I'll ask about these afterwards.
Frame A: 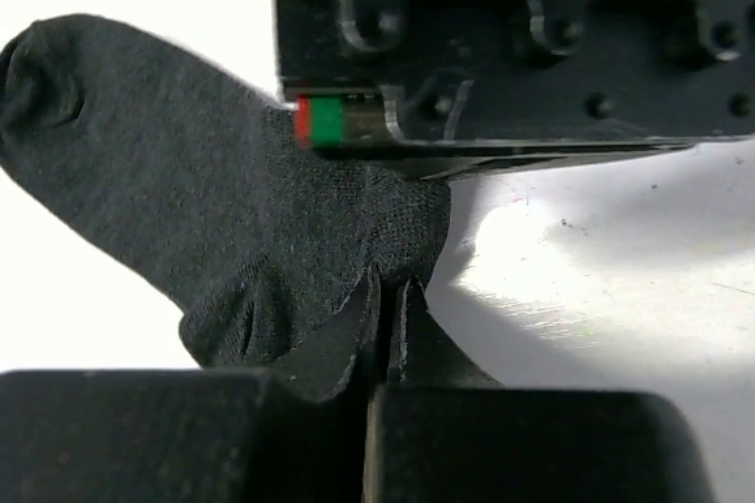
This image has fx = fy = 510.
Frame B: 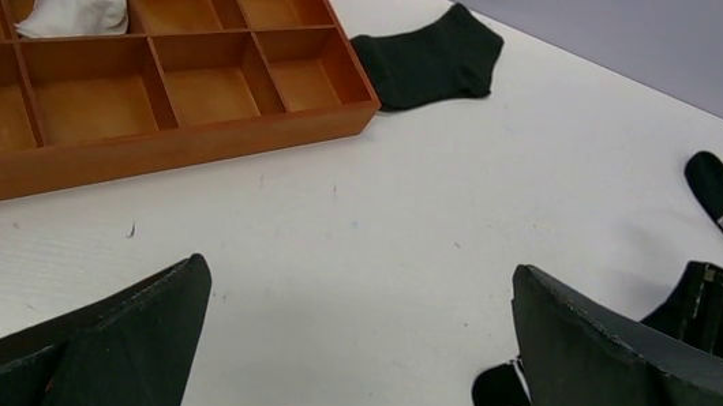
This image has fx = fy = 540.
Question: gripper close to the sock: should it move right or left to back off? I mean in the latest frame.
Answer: left

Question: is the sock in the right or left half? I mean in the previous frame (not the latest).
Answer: left

